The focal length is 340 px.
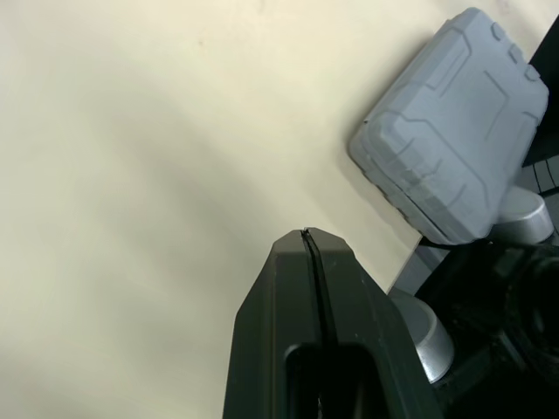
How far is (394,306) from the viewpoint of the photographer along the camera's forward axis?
6.6cm

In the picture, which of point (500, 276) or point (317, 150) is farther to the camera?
point (500, 276)

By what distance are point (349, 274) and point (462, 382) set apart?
370 mm

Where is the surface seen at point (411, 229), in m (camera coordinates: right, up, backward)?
(0.107, -0.014, -0.266)

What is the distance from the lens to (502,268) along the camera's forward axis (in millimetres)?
367

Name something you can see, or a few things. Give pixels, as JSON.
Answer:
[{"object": "case", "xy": [450, 122]}]

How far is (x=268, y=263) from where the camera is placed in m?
0.078

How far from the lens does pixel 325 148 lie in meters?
0.249

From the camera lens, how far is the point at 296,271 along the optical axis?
6.9 cm

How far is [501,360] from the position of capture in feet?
1.105

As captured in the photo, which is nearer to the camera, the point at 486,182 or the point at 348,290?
the point at 348,290

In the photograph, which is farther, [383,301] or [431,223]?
[431,223]

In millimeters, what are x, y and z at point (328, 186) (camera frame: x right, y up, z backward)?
(39, 17, -245)

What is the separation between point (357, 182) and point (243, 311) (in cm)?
20.2

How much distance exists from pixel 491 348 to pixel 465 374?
1.48 inches

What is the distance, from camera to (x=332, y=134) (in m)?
0.253

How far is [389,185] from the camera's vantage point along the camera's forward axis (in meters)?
0.248
